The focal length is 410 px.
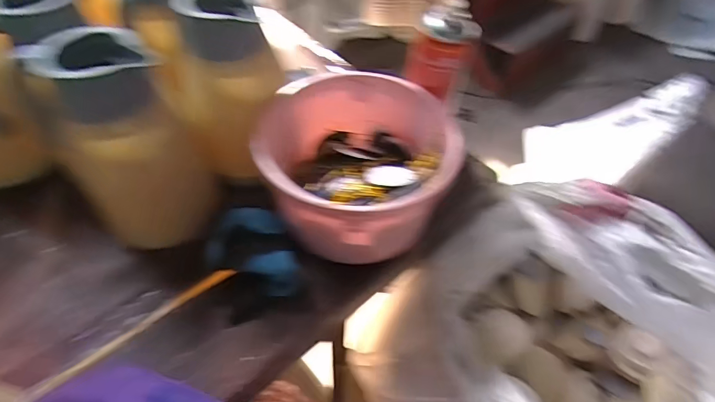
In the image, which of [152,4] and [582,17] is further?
[582,17]

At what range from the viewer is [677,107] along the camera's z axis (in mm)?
1375

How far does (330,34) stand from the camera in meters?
1.804

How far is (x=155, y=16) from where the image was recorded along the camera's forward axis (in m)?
0.517

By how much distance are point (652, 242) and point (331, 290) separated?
42.4 cm

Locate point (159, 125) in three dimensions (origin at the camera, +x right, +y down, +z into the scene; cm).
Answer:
(-20.3, -7.8, 42.6)

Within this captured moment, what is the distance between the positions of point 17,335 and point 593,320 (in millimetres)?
726

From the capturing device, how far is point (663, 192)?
4.633 feet

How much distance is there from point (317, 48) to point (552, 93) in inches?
69.07

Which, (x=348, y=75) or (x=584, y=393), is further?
(x=584, y=393)

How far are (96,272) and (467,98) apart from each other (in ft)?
6.551

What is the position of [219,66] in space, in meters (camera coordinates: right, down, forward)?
(-0.158, -0.154, 0.474)

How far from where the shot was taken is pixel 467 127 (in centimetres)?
180.0

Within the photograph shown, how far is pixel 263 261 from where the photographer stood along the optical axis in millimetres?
475

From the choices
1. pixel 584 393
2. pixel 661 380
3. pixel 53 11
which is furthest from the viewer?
pixel 584 393

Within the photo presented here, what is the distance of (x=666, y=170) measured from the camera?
53.57 inches

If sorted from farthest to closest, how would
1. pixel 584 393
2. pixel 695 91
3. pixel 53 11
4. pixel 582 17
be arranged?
pixel 582 17, pixel 695 91, pixel 584 393, pixel 53 11

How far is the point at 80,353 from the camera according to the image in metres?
0.421

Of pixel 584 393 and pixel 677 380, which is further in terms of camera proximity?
pixel 584 393

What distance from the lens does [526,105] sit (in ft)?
6.776

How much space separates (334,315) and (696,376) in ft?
1.388

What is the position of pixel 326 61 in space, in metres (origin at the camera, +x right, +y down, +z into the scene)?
(-0.059, -0.268, 0.793)

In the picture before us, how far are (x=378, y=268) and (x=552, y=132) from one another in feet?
4.313
